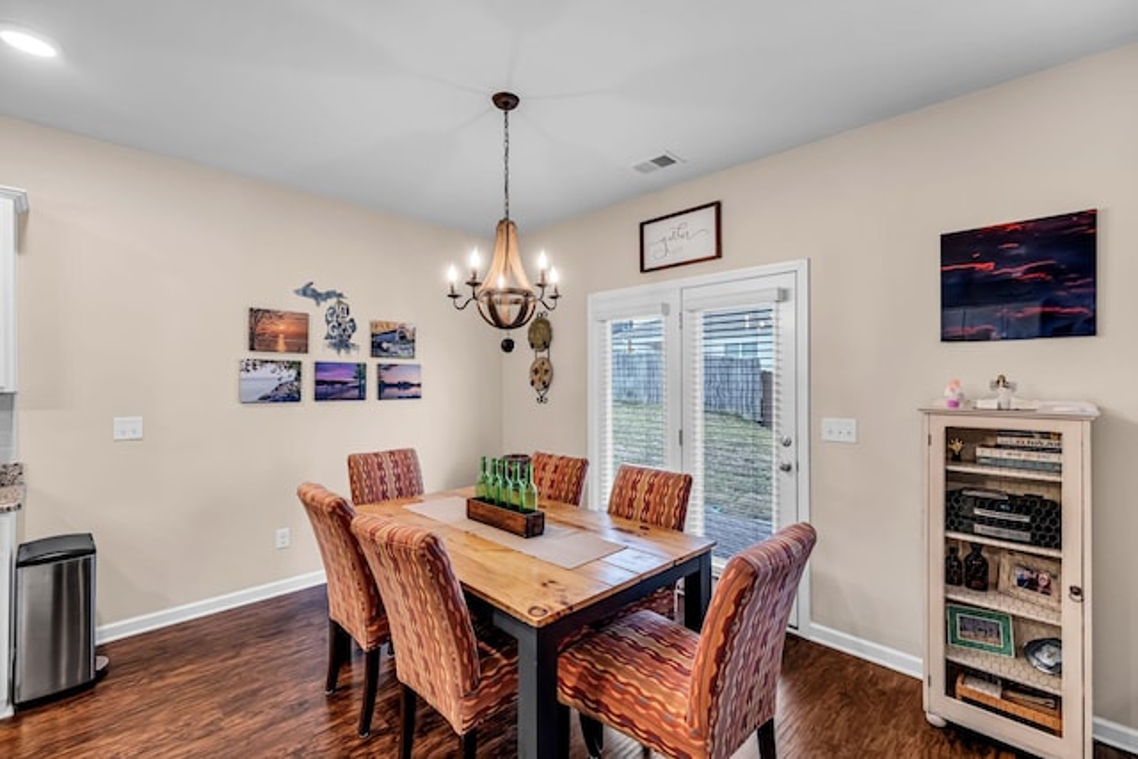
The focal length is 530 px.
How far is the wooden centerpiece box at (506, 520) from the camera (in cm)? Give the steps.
Opposite edges: (466, 510), (545, 526)
Actual span ≈ 36.0 cm
Apparent span = √((545 − 466)² + (526 − 510)²) = 81 px
Depth = focal length × actual span ÷ apparent span = 530 × 36.0 ÷ 81 = 235.6 cm
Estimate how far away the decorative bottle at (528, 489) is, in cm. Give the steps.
Opposite edges: (527, 463), (530, 511)
Actual span ≈ 22.1 cm
Apparent span = √((530 − 527)² + (511 − 463)²) = 48 px
Depth = focal length × actual span ÷ apparent span = 530 × 22.1 ÷ 48 = 244.0 cm
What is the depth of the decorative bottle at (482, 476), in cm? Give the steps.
Opposite edges: (488, 457), (480, 499)
Actual span ≈ 21.1 cm
Apparent span = √((488 − 480)² + (499 − 457)²) = 43 px
Depth = focal length × actual span ÷ apparent span = 530 × 21.1 ÷ 43 = 260.1 cm
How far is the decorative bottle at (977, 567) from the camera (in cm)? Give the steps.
Opposite edges: (976, 543), (976, 590)
Actual span ≈ 19.6 cm
Apparent span = 590 − 543 = 47 px
Depth = focal length × actual span ÷ apparent span = 530 × 19.6 ÷ 47 = 221.0 cm
